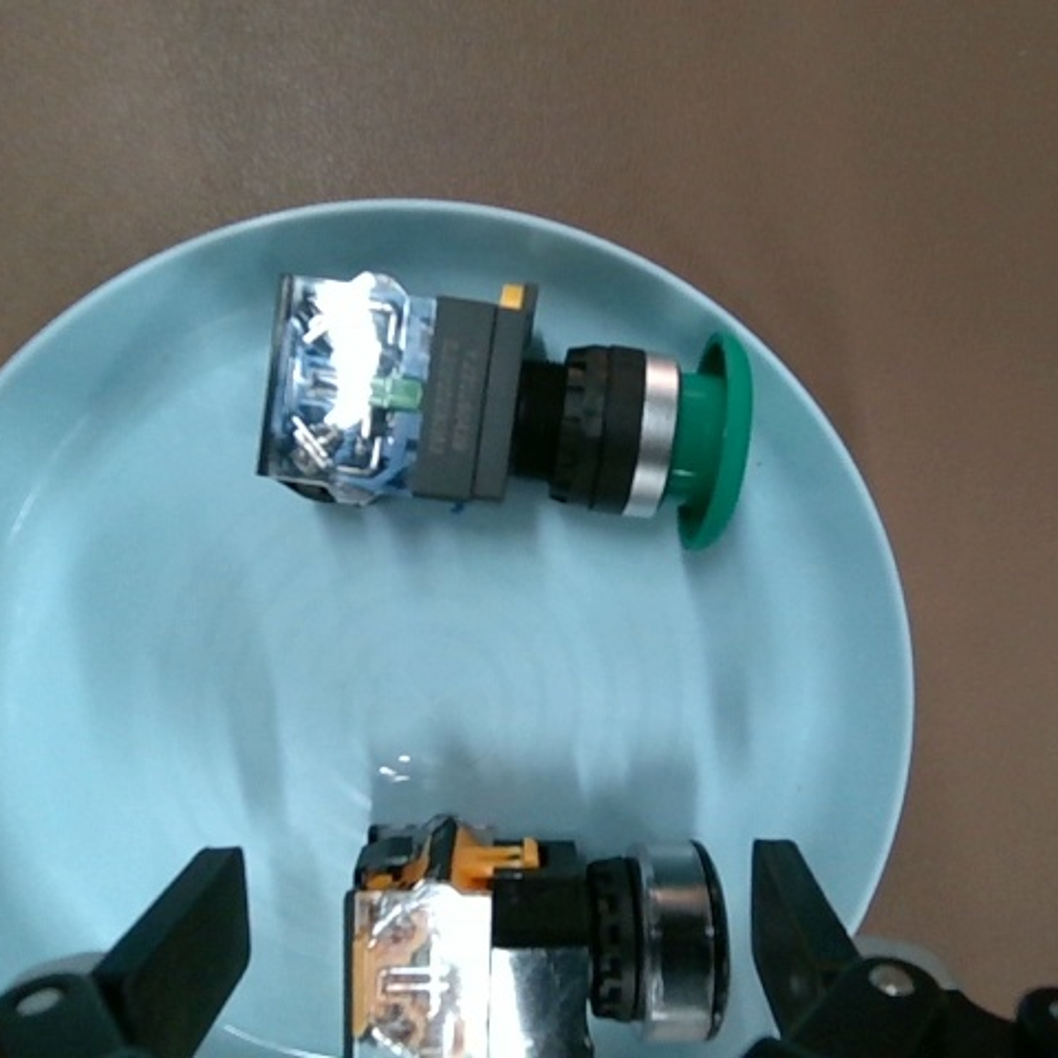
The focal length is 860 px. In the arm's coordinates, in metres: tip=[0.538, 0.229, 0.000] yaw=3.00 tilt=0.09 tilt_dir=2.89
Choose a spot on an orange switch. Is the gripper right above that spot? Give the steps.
Orange switch: pixel (536, 964)
Going straight down, the gripper lands at: (504, 861)
Gap right in the image ≈ 0.006 m
Gap up in the image ≈ -0.010 m
Image right, in the arm's axes = (cos(yaw), sin(yaw)) = (cos(3.00), sin(3.00)) = (-0.990, 0.141)
Image up, in the arm's axes = (-sin(yaw), cos(yaw)) = (-0.141, -0.990)
Move = gap right × image right + gap up × image up = 0.006 × (-0.990, 0.141) + (-0.010) × (-0.141, -0.990) = (-0.005, 0.011) m
Goal = tip + move = (0.538, 0.229) + (-0.005, 0.011) = (0.533, 0.240) m
Distance to move = √((-0.005)² + 0.011²) = 0.012 m
Lined up (within 0.02 m)? 0.012 < 0.02, so yes
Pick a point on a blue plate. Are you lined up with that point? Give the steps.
Blue plate: pixel (45, 660)
Going straight down, the gripper lands at: (504, 861)
Gap right in the image ≈ -0.085 m
Gap up in the image ≈ 0.041 m
Image right, in the arm's axes = (cos(yaw), sin(yaw)) = (cos(3.00), sin(3.00)) = (-0.990, 0.141)
Image up, in the arm's axes = (-sin(yaw), cos(yaw)) = (-0.141, -0.990)
Move = gap right × image right + gap up × image up = -0.085 × (-0.990, 0.141) + 0.041 × (-0.141, -0.990) = (0.078, -0.053) m
Goal = tip + move = (0.538, 0.229) + (0.078, -0.053) = (0.616, 0.176) m
Distance to move = √(0.078² + (-0.053)²) = 0.094 m
Lined up (within 0.02 m)? 0.094 ≥ 0.02, so no
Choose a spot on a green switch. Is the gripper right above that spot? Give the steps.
Green switch: pixel (486, 413)
Going straight down, the gripper lands at: (504, 861)
Gap right in the image ≈ -0.001 m
Gap up in the image ≈ 0.086 m
Image right, in the arm's axes = (cos(yaw), sin(yaw)) = (cos(3.00), sin(3.00)) = (-0.990, 0.141)
Image up, in the arm's axes = (-sin(yaw), cos(yaw)) = (-0.141, -0.990)
Move = gap right × image right + gap up × image up = -0.001 × (-0.990, 0.141) + 0.086 × (-0.141, -0.990) = (-0.011, -0.085) m
Goal = tip + move = (0.538, 0.229) + (-0.011, -0.085) = (0.527, 0.144) m
Distance to move = √((-0.011)² + (-0.085)²) = 0.086 m
Lined up (within 0.02 m)? 0.086 ≥ 0.02, so no
